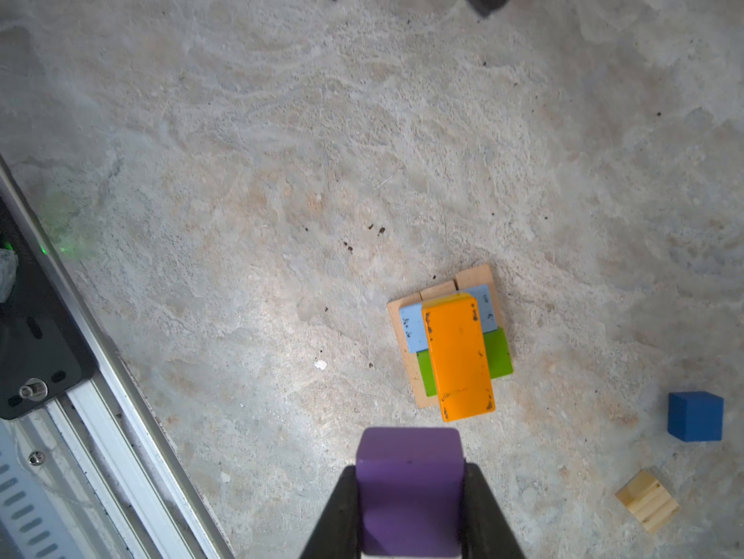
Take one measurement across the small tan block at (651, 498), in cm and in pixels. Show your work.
Physical size ≈ 3.0 cm
Edge pixels: (633, 515), (664, 487)
Size in the image = √((664 - 633)² + (515 - 487)²) = 42 px
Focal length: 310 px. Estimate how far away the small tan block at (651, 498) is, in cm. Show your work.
Distance from the camera = focal length × physical size / size in the image = 310 × 3.0 / 42 = 22.1 cm
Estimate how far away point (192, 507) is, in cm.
24.2
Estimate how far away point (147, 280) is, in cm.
23.1
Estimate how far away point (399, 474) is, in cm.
8.4
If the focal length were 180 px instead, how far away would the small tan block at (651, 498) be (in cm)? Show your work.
Distance from the camera = focal length × physical size / size in the image = 180 × 3.0 / 42 = 12.9 cm
